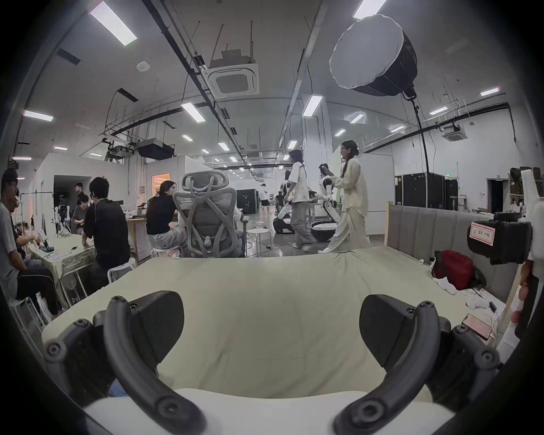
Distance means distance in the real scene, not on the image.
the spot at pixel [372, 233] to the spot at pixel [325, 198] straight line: 1.33 m
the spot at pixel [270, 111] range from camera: 5.97 m
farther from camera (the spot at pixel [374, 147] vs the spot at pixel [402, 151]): The spot at pixel [374, 147]
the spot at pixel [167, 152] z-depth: 5.54 m
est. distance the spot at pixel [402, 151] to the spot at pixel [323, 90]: 4.35 m
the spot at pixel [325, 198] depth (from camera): 2.88 m
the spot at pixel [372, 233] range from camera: 2.99 m
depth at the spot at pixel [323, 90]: 4.54 m
